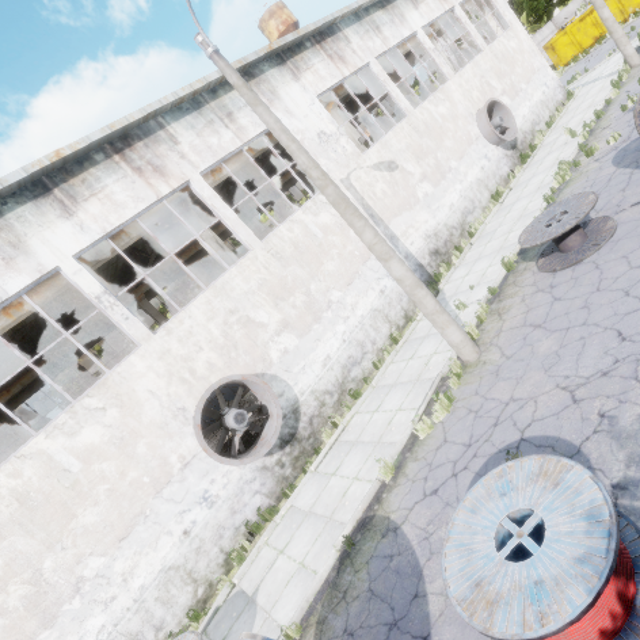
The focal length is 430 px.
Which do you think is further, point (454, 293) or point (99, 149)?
point (454, 293)

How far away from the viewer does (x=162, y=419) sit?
35.9ft

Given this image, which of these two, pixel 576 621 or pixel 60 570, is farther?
pixel 60 570

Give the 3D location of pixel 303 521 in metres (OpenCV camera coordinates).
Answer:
(-0.34, 4.60, 10.21)

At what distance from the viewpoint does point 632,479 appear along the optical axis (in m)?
5.12

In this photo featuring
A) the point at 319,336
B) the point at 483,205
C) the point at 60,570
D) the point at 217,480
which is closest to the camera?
the point at 60,570

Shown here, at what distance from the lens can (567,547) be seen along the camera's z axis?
421cm

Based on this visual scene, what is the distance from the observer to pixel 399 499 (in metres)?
8.19

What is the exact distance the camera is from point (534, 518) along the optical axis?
474cm

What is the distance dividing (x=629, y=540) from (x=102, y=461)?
9.97m

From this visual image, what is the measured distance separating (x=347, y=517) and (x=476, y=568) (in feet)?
14.9

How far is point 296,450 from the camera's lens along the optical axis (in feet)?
40.4

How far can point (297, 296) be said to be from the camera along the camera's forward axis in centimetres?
1333

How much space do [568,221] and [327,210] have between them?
7.50 m

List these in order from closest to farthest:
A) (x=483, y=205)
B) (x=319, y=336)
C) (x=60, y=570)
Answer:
(x=60, y=570)
(x=319, y=336)
(x=483, y=205)

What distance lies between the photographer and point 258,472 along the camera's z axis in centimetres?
1171

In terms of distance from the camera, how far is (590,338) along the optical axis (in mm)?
7556

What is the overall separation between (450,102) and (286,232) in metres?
11.4

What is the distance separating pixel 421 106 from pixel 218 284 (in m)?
12.2

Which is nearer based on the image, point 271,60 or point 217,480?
point 217,480

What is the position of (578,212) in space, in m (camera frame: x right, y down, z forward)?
(6.13, -2.56, 9.73)

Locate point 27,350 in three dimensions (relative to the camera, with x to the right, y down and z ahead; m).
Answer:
(-15.98, 1.60, 25.35)

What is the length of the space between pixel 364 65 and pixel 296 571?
1748 cm
